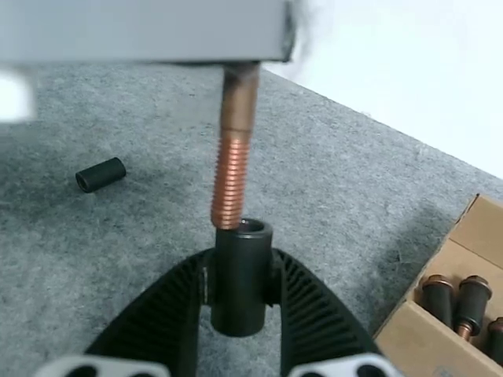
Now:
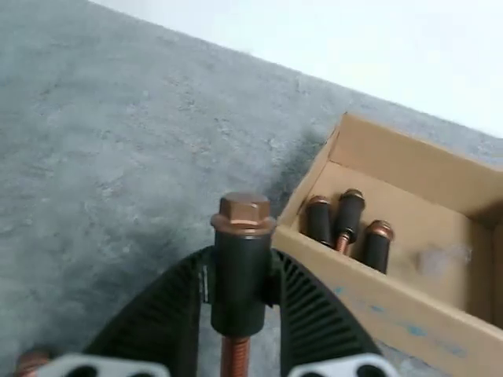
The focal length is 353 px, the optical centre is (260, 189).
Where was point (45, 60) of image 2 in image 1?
[190, 99]
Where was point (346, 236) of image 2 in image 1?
[467, 327]
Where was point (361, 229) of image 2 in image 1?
[485, 323]
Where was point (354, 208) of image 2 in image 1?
[478, 297]
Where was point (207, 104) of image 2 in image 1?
[325, 158]
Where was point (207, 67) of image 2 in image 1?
[327, 124]
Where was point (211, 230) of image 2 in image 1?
hidden
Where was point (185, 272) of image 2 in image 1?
on the gripper
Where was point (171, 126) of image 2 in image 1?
[291, 174]
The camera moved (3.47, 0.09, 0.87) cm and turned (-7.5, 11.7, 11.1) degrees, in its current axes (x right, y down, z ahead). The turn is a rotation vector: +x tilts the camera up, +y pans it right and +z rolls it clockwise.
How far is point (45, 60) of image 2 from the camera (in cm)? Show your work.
Match in image 1: (190, 99)
Lens distortion: small
With the camera's turn undone = (190, 99) rotated by (7.5, -11.7, -11.1) degrees = (83, 64)
Disparity in x = 83 - 45 = 38 px
Pixels from centre = 83 - 260 = -177 px
Depth = (focal length * move right - pixels from centre * move ahead) / disparity = (353 * 3.47 - (-177) * 0.87) / 38 = (1224.91 - (-153.99)) / 38 = 1378.9 / 38 = 36.3 cm
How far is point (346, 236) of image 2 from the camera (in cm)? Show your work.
Match in image 1: (467, 327)
Lens distortion: small
With the camera's turn undone = (467, 327) rotated by (7.5, -11.7, -11.1) degrees = (390, 236)
Disparity in x = 390 - 346 = 44 px
Pixels from centre = 390 - 260 = 130 px
Depth = (focal length * move right - pixels from centre * move ahead) / disparity = (353 * 3.47 - 130 * 0.87) / 44 = (1224.91 - 113.1) / 44 = 1111.81 / 44 = 25.3 cm
